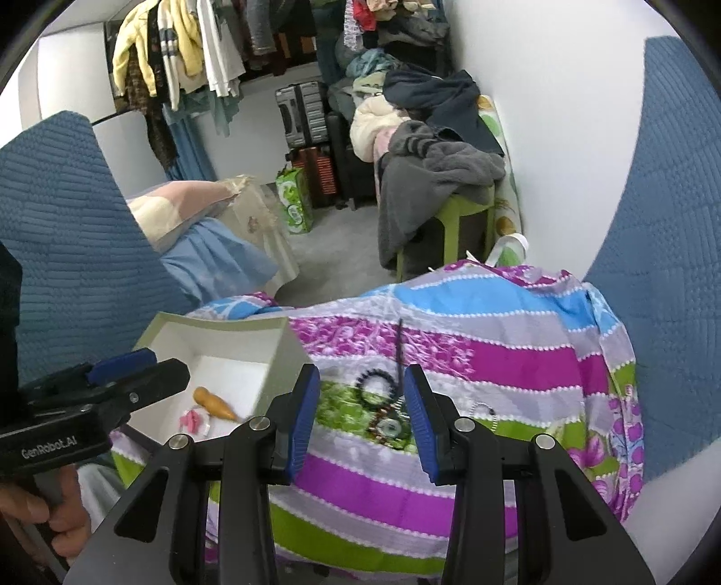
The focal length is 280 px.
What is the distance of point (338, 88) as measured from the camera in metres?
1.307

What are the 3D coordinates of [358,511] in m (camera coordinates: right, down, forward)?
(0.000, 0.217, 0.223)

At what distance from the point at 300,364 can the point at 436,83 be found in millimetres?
1085

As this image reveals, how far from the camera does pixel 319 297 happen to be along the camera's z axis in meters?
1.129

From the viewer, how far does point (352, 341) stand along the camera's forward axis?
1.274 ft

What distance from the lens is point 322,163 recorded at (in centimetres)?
151.5

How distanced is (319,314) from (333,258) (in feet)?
3.060

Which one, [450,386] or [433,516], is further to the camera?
[450,386]

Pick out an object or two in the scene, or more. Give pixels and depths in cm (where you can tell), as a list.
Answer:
- green stool [451,226]: 70.0 cm
- small beaded bracelet [485,412]

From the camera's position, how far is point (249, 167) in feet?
6.911

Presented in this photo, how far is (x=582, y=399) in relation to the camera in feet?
0.794

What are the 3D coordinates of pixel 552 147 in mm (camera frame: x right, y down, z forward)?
(464, -366, 467)

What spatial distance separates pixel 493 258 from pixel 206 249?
702mm

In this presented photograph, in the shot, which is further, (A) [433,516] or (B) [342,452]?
(B) [342,452]

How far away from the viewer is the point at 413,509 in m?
0.218

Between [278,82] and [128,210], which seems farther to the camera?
[278,82]

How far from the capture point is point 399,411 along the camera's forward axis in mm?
301

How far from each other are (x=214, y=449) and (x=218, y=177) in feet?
8.976
